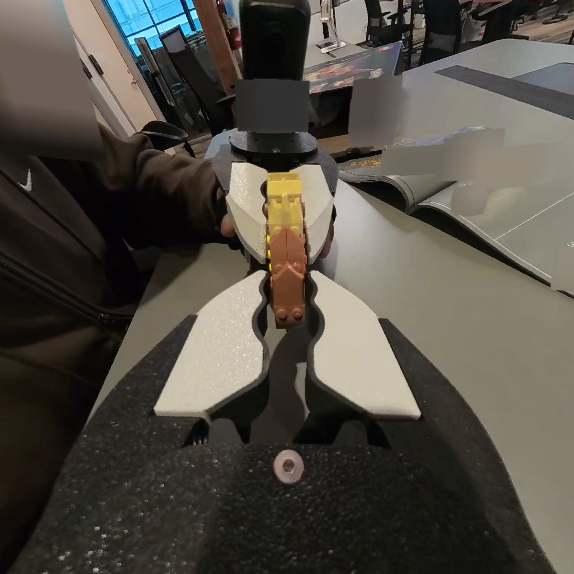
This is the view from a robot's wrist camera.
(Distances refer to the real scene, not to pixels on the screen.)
* **spatial distance pixel 333,142 to pixel 195,240:** 0.308 meters
* **spatial distance pixel 497,211 to pixel 371,421:** 0.259 meters
* **spatial distance pixel 526,115 to pixel 80,547:** 0.561 meters
* **farther of pixel 333,142 and pixel 371,421:** pixel 333,142
* **pixel 497,211/pixel 195,240 farther from lens:** pixel 195,240
* **closer one (pixel 526,115, pixel 80,547):** pixel 80,547
* **distance from camera to pixel 320,381:** 0.071 meters
